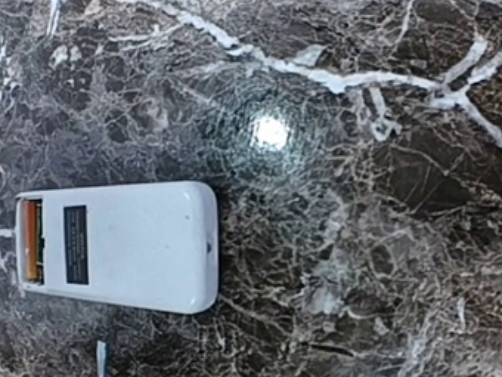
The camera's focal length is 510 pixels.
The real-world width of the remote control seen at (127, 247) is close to 53 millimeters.
